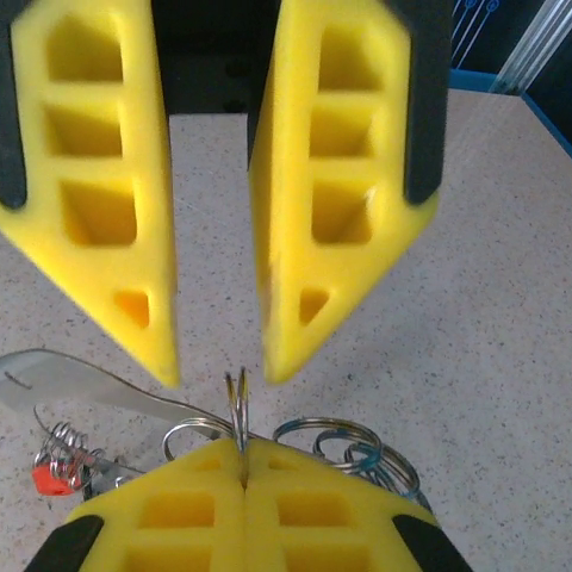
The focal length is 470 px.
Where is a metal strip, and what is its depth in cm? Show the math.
Position in the image: (529, 58)
Edge pixels: (524, 32), (553, 53)
Size in pixels = sqrt((553 - 524)^2 + (53 - 32)^2) = 36 px
Real size: about 5.5 cm
Distance = focal length * real size / size in pixels = 470 * 5.5 / 36 = 71.8 cm
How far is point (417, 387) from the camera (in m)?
0.368
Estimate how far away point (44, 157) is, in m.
0.066
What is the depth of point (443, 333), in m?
0.407
